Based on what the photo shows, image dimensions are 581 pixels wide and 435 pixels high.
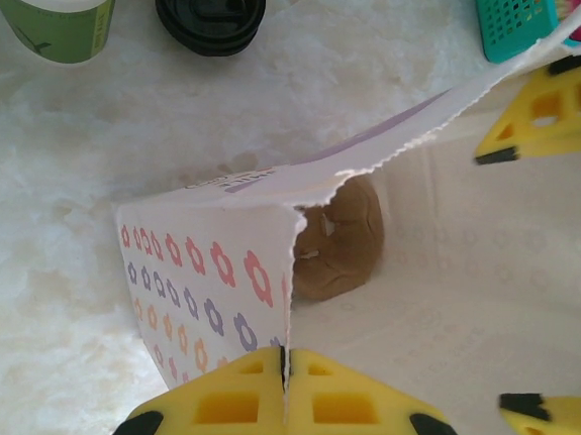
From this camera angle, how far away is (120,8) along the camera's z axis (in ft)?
1.091

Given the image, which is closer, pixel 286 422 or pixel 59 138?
pixel 286 422

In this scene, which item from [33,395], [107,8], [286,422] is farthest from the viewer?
[33,395]

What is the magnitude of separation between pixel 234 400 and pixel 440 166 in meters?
0.258

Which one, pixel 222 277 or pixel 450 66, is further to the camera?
pixel 450 66

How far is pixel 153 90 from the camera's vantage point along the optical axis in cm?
33.6

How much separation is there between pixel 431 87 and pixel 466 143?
240 millimetres

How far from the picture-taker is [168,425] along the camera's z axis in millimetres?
59

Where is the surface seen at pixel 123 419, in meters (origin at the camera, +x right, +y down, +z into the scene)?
(-0.127, 0.154, 0.295)

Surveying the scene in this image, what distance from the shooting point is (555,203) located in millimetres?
228

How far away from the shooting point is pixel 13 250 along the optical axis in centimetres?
27.9

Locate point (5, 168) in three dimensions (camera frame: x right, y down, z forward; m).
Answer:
(-0.207, -0.036, 0.283)

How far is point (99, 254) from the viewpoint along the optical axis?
303 mm

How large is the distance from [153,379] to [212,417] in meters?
0.271

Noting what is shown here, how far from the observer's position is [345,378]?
7.6 cm

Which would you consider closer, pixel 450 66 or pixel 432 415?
pixel 432 415

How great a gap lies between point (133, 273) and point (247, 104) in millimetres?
189

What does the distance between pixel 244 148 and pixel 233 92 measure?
0.053 metres

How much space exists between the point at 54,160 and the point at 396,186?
0.270m

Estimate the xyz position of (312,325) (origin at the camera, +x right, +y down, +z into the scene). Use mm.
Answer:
(17, 82, 302)

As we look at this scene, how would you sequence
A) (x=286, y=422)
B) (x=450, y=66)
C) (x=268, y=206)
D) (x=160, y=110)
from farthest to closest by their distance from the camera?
(x=450, y=66)
(x=160, y=110)
(x=268, y=206)
(x=286, y=422)

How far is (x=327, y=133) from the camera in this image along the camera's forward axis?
1.332 feet

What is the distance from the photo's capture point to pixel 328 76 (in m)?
0.415
